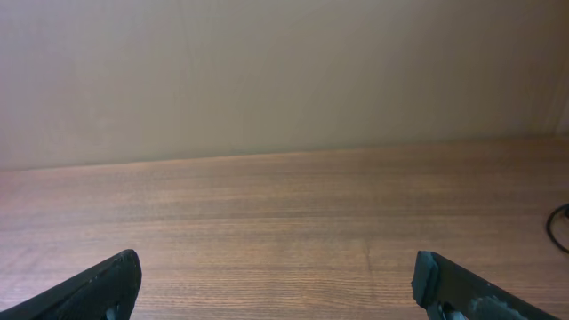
pixel (550, 32) depth value	0.521 m
distance pixel (409, 66) to pixel (14, 242)	0.739 m
pixel (14, 242) or pixel (358, 105) in front	pixel (14, 242)
